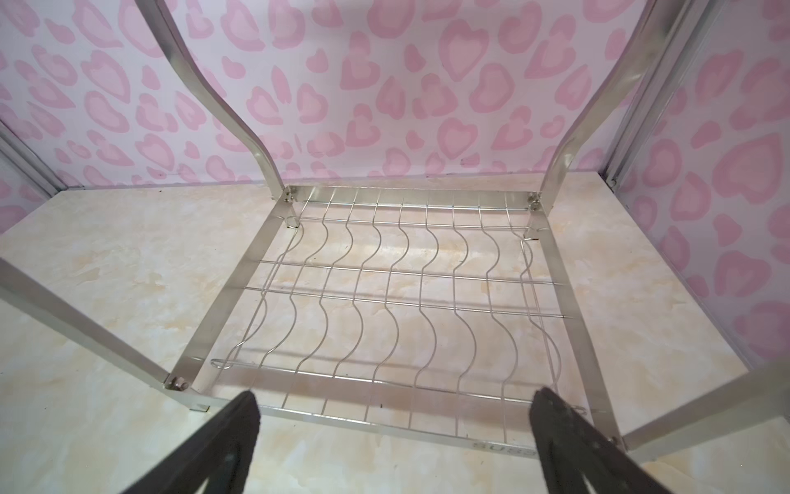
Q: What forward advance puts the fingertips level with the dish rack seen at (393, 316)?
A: 210 mm
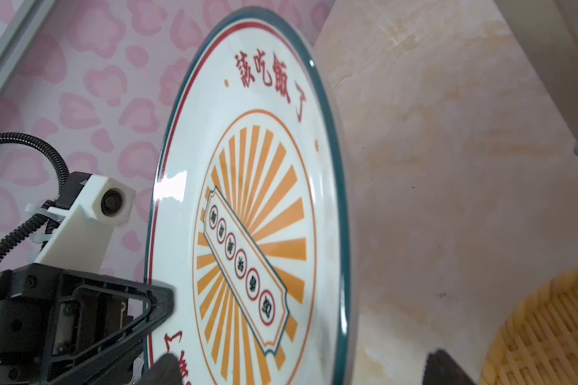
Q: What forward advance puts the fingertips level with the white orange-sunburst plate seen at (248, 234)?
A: 63 mm
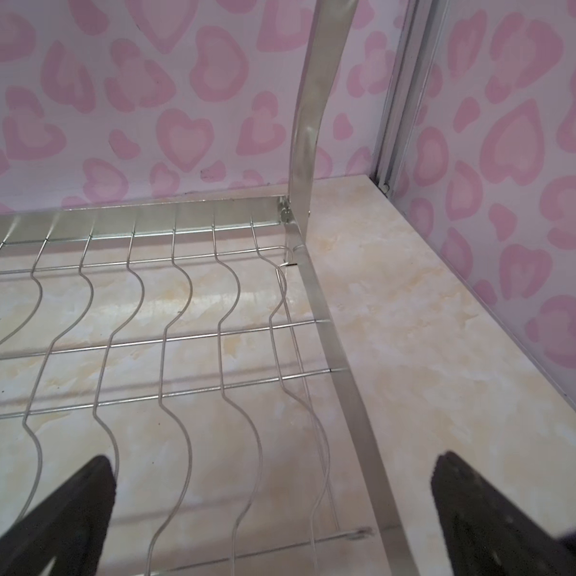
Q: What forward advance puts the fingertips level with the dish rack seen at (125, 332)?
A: 173 mm
